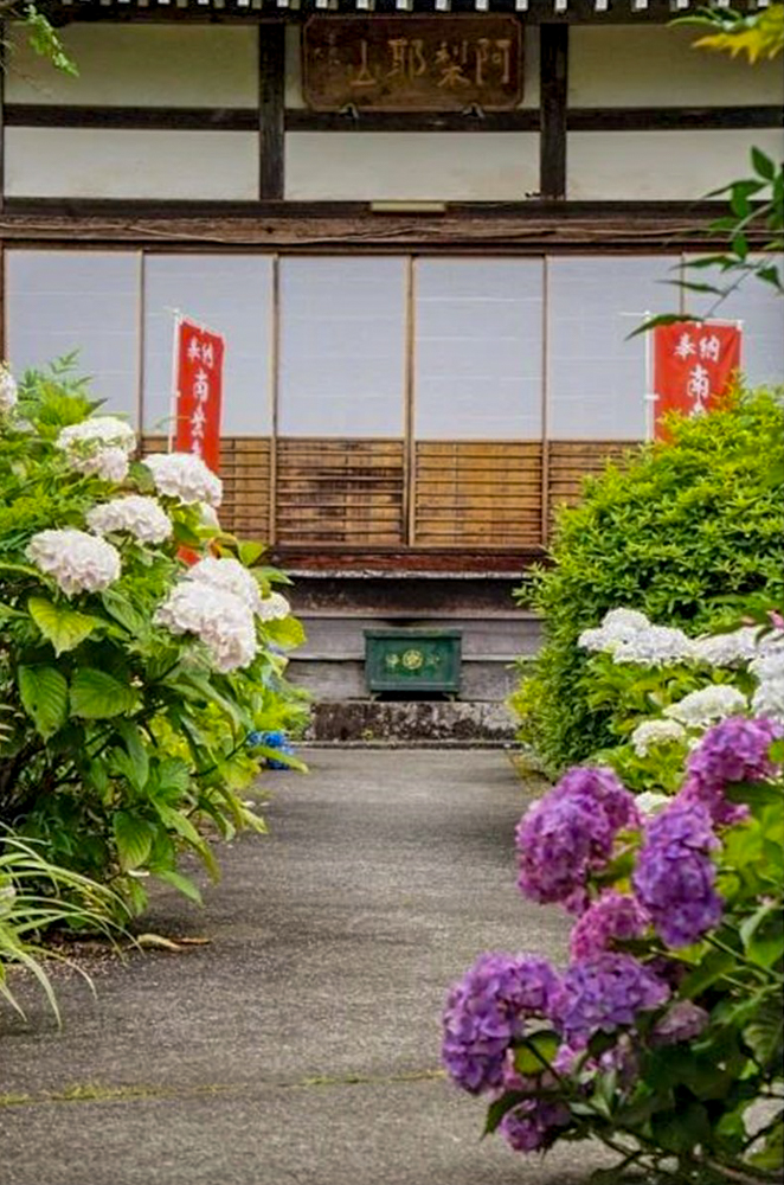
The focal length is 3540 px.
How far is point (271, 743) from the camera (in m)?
17.617
